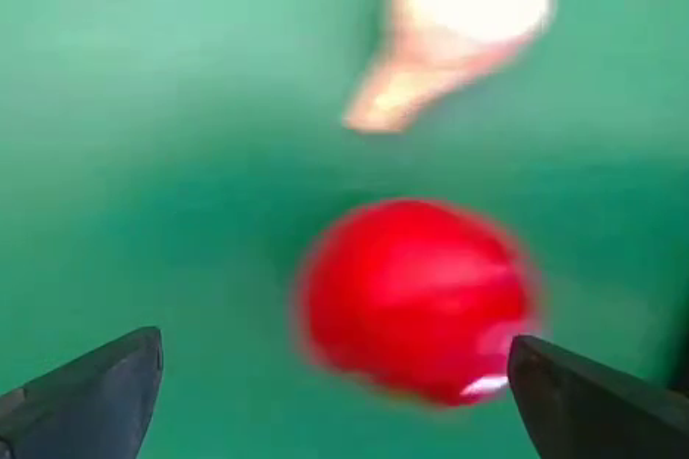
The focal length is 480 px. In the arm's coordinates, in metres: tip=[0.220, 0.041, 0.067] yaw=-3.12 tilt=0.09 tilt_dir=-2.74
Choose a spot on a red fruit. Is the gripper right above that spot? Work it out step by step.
Red fruit: pixel (417, 308)
Where the gripper would land: (323, 297)
Offset right in the picture ≈ 0.023 m
Offset up in the picture ≈ 0.003 m
Picture right, in the arm's axes = (cos(yaw), sin(yaw)) = (cos(-3.12), sin(-3.12)) = (-1.000, -0.022)
Picture up, in the arm's axes = (-sin(yaw), cos(yaw)) = (0.022, -1.000)
Move = offset right · picture right + offset up · picture up = 0.023 · (-1.000, -0.022) + 0.003 · (0.022, -1.000) = (-0.023, -0.004) m
Target = tip + move = (0.220, 0.041) + (-0.023, -0.004) = (0.197, 0.037) m
Distance to move = √((-0.023)² + (-0.004)²) = 0.023 m
Lined up (within 0.02 m)? 0.023 ≥ 0.02, so no
